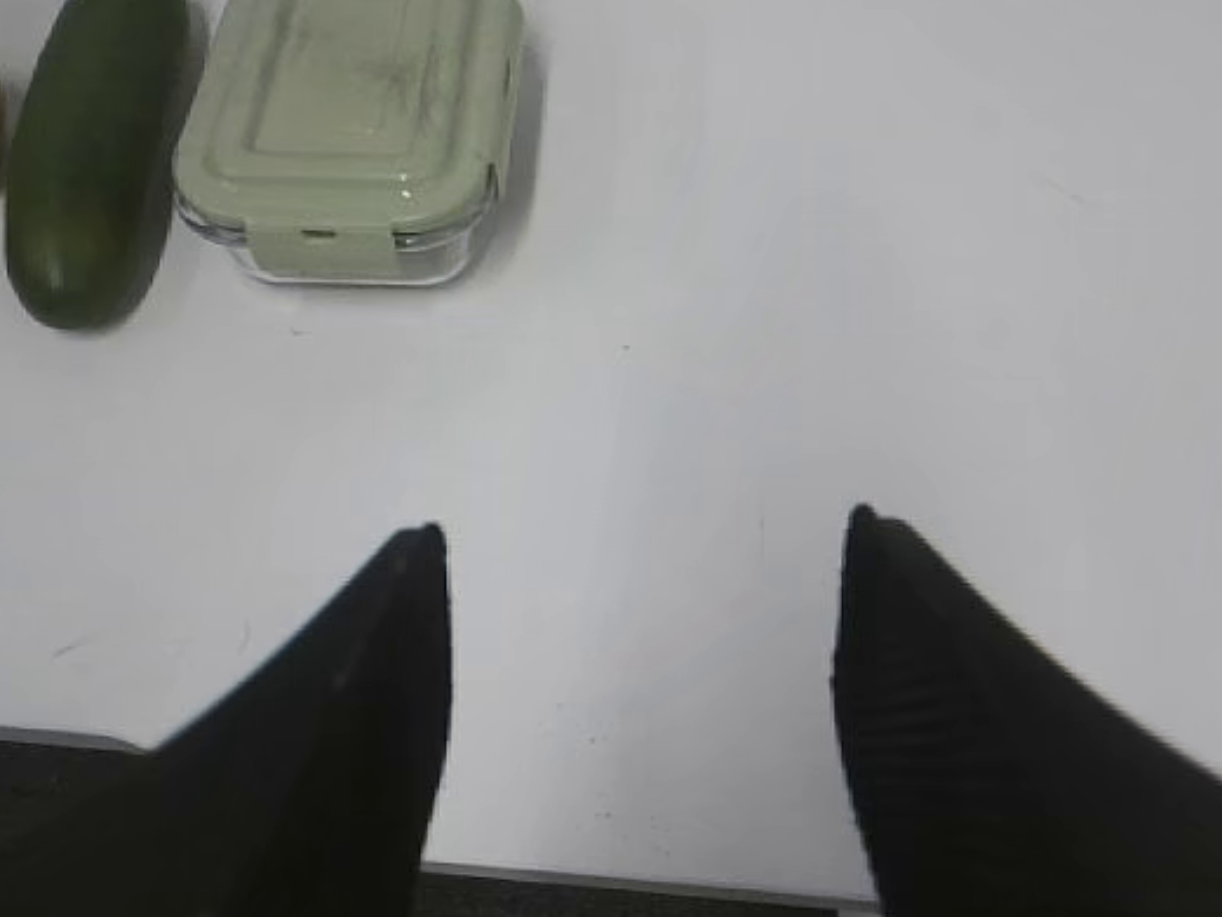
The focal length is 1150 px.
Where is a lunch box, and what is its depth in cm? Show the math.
Pixel: (358, 102)
Edges: (193, 100), (516, 121)
Size in the image = √((516 − 193)² + (121 − 100)²) = 324 px
Real size ≈ 10.6 cm
Depth = focal length × real size / size in the image = 1150 × 10.6 / 324 = 37.6 cm
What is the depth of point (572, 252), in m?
0.42
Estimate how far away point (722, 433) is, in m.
0.38
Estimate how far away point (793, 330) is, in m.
0.41
